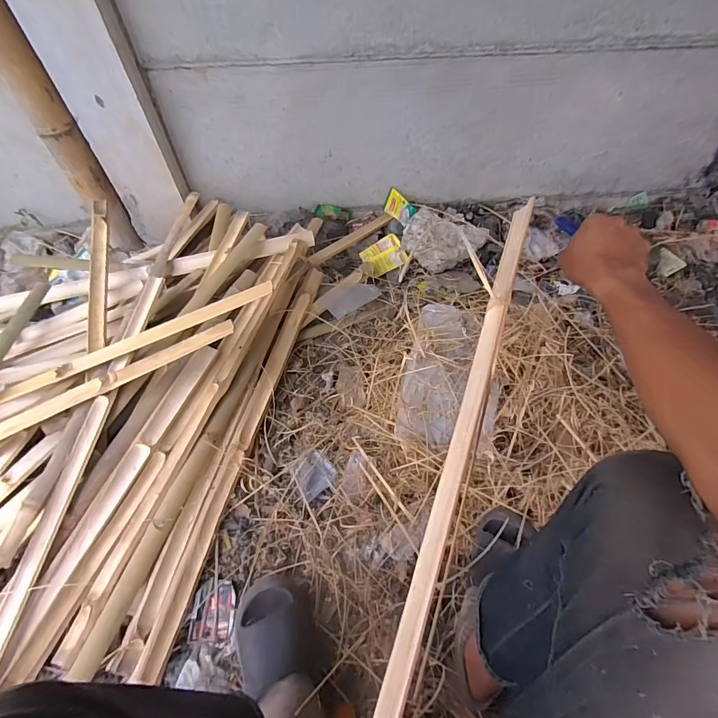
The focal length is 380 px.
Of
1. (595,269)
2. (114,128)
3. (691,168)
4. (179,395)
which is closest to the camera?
(595,269)

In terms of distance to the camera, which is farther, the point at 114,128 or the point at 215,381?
the point at 114,128

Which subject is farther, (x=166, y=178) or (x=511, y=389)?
(x=166, y=178)

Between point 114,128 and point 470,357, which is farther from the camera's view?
point 114,128

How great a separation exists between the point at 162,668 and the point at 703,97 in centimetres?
170.2

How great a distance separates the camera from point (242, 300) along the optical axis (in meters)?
0.77

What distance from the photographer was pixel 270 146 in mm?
1022

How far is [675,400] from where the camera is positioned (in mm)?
314

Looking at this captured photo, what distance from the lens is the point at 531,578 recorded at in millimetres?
432

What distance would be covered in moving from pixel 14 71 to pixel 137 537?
3.185ft

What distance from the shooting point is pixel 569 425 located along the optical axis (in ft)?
2.42

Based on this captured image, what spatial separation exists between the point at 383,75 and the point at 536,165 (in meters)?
0.51

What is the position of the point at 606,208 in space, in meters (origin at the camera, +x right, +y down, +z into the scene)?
(0.787, -0.479, 1.215)

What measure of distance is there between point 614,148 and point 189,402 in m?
1.30

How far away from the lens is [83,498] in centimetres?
69.2

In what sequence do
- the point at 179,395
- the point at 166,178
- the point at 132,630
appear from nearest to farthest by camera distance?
the point at 132,630, the point at 179,395, the point at 166,178

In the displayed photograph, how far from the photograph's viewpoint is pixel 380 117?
3.210ft

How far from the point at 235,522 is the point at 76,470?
30.4 cm

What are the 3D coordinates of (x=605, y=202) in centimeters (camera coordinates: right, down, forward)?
(78.0, -49.5, 121.1)

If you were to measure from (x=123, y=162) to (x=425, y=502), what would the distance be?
109.2 cm

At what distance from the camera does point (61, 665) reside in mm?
612

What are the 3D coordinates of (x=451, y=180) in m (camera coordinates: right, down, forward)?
(0.277, -0.532, 1.141)

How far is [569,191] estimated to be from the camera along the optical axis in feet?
3.88
